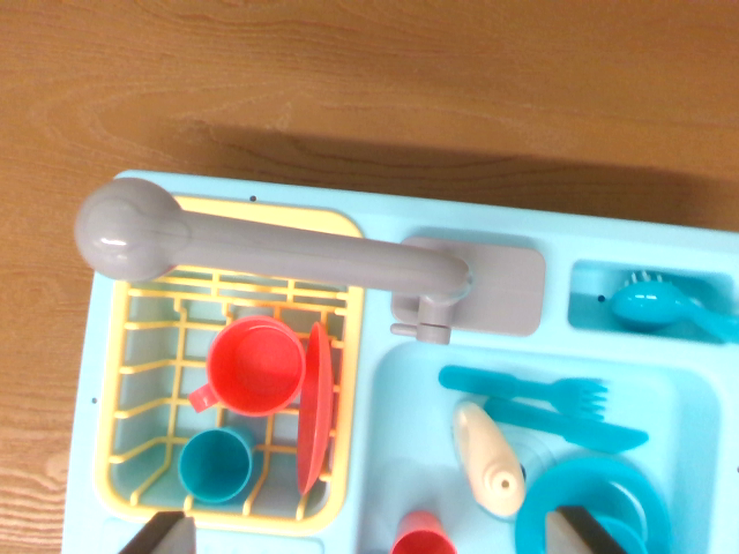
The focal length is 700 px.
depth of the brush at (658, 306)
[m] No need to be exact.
Approximately 0.42 metres
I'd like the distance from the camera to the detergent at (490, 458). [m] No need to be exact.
Approximately 0.38 metres
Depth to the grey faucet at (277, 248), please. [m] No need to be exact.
Approximately 0.23 metres
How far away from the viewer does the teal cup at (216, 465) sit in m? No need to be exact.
Approximately 0.45 metres
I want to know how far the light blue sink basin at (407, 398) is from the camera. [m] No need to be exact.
Approximately 0.47 metres
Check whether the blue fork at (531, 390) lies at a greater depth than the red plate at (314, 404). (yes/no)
Yes
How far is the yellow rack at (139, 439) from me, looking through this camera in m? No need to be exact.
Approximately 0.43 metres
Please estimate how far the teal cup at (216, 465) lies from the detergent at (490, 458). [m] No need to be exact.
Approximately 0.18 metres
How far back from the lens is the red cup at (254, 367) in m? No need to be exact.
Approximately 0.46 metres
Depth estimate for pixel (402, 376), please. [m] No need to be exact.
Approximately 0.47 metres
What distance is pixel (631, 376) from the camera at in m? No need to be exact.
Approximately 0.46 metres
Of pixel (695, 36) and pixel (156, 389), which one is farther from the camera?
Pixel (695, 36)
